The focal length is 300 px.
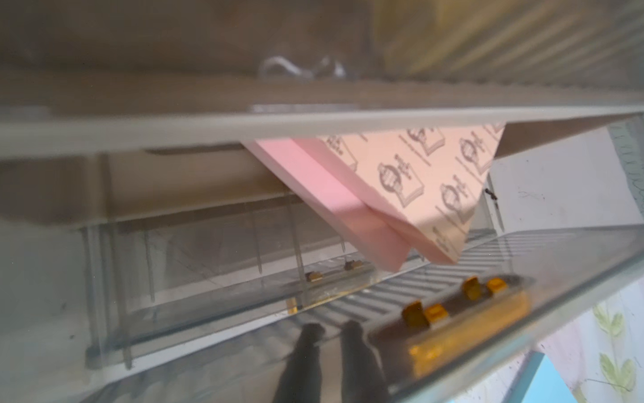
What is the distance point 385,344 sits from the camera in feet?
0.323

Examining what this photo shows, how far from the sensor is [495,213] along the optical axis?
0.279 metres

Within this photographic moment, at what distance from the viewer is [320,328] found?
0.474 feet

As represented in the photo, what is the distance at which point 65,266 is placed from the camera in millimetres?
160

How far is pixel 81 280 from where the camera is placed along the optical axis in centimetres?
16.1

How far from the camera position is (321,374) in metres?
0.086

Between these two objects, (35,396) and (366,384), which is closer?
(366,384)

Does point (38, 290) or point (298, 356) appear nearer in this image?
point (298, 356)

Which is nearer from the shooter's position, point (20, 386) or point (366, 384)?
point (366, 384)

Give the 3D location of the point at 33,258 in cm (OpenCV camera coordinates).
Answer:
(-14.1, 2.5, 15.6)

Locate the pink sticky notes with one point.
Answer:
[420, 182]

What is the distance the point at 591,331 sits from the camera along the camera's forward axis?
0.985 ft

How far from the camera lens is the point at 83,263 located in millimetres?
163

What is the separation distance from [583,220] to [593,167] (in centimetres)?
7.7

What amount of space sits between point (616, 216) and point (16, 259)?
544 mm

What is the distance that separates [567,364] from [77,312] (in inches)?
14.87

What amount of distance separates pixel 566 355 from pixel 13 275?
40.7cm

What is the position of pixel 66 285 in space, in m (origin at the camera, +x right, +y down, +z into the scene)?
(-0.127, 0.038, 0.159)
